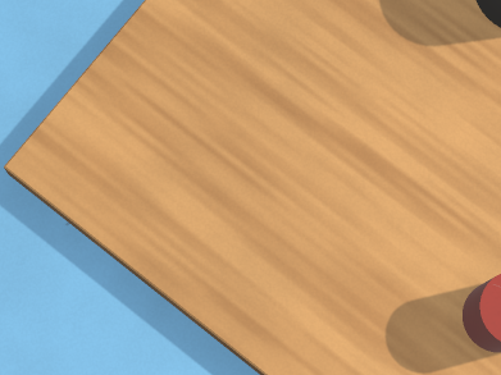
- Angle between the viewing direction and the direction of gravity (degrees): 11
